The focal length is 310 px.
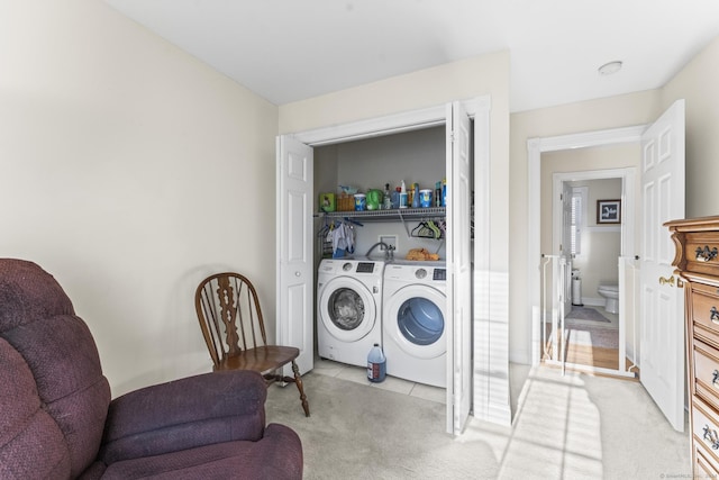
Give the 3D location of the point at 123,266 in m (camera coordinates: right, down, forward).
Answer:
(-1.28, 0.15, 1.69)

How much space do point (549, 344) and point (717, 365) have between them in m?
2.71

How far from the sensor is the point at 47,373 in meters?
0.91

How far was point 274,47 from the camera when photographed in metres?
1.97

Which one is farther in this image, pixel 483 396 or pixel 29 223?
pixel 483 396

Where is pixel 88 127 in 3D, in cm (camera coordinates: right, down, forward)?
(-135, -56, 156)

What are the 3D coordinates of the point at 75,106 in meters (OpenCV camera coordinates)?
(-1.37, -0.65, 1.51)

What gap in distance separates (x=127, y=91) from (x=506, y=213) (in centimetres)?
229

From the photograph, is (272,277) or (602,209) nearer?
(272,277)

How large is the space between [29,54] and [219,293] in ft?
4.81

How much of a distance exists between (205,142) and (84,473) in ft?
6.01

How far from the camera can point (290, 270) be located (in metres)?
2.53

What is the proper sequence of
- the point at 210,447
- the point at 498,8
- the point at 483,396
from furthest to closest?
1. the point at 483,396
2. the point at 498,8
3. the point at 210,447

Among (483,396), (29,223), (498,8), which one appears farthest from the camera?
(483,396)

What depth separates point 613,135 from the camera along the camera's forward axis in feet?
8.43

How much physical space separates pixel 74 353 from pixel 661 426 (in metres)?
2.99

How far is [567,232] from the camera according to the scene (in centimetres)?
430

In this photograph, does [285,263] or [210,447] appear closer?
[210,447]

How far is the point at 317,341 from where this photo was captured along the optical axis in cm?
307

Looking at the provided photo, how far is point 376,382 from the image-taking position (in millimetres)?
2521

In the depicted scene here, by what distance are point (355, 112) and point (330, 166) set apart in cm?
114

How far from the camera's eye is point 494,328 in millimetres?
2020

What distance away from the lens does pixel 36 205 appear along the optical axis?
4.53ft
